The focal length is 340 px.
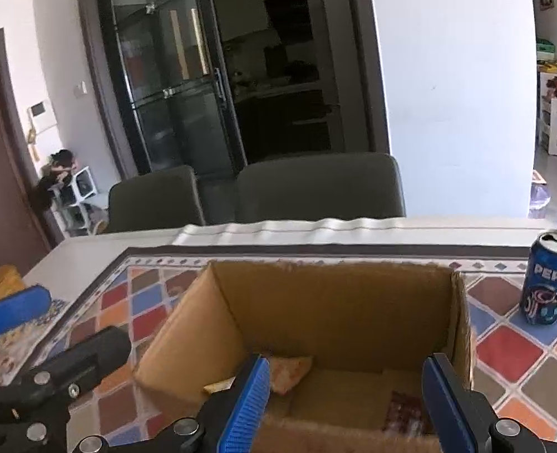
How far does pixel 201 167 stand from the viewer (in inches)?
72.98

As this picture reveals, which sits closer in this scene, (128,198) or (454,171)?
(128,198)

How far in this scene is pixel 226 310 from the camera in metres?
0.351

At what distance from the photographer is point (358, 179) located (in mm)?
674

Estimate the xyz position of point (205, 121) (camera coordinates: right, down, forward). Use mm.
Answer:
(-394, -545, 1703)

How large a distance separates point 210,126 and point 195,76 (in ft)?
0.916

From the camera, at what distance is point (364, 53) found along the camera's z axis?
114.3 cm

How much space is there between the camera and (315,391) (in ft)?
1.074

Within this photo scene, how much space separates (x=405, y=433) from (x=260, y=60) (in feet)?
12.163

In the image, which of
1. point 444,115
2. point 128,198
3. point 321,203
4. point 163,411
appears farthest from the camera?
point 444,115

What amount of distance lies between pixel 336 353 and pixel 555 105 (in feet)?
11.134

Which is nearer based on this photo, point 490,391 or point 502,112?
point 490,391

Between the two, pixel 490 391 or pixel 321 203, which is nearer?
pixel 490 391

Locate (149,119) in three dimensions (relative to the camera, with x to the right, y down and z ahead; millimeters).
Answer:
(-761, -621, 1825)

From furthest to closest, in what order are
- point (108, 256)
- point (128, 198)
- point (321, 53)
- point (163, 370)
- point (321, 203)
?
point (321, 53) → point (128, 198) → point (108, 256) → point (321, 203) → point (163, 370)

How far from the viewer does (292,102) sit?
3.318 m

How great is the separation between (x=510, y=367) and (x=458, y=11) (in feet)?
3.912

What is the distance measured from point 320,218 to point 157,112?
1.463m

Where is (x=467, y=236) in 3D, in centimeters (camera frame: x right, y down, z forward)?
(31.9, 1.1, 52.0)

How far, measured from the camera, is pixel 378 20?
3.463 ft

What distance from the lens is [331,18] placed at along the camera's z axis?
50.62 inches

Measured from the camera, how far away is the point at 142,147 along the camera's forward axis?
1.902m

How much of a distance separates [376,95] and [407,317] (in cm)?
112.4
